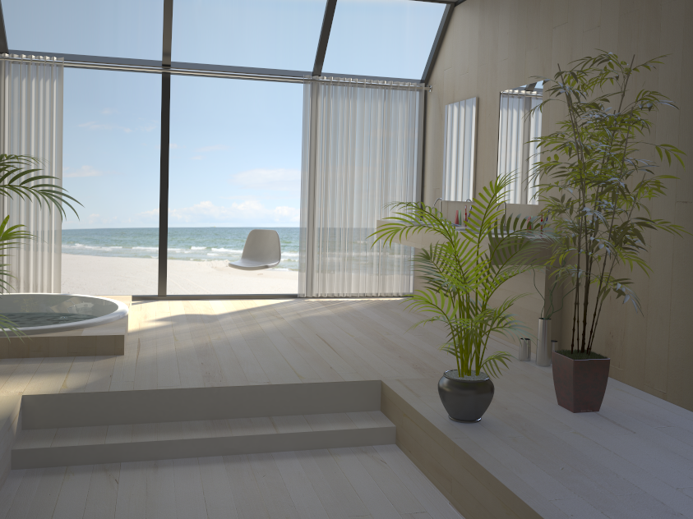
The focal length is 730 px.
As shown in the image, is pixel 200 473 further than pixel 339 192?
No

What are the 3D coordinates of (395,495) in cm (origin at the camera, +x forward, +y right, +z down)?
(319, 21, 101)

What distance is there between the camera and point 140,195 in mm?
16345

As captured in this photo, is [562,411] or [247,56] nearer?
[562,411]

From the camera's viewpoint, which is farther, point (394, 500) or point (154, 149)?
point (154, 149)

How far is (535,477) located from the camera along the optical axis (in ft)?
8.97

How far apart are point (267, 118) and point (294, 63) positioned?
56.2 inches

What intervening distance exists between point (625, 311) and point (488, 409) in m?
1.13

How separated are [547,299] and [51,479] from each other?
3.07 metres

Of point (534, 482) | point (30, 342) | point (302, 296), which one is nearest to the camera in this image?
point (534, 482)

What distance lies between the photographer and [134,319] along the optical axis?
222 inches

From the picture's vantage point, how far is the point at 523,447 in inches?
120

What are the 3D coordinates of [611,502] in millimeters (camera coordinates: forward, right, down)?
(2528, 905, 832)

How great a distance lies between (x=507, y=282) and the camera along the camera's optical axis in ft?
17.1

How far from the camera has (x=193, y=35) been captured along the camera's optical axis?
53.5 feet

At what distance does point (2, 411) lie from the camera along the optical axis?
333 cm

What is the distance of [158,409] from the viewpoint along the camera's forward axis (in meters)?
3.76

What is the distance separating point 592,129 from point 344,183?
2900mm

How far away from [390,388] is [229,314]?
7.98 ft

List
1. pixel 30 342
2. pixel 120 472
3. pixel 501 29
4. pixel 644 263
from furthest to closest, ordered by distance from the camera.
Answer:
pixel 501 29 > pixel 30 342 > pixel 644 263 > pixel 120 472

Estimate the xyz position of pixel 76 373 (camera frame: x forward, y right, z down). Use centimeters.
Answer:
(403, -147, 62)

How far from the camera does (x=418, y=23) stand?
16646 mm

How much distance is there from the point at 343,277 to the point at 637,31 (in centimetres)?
368
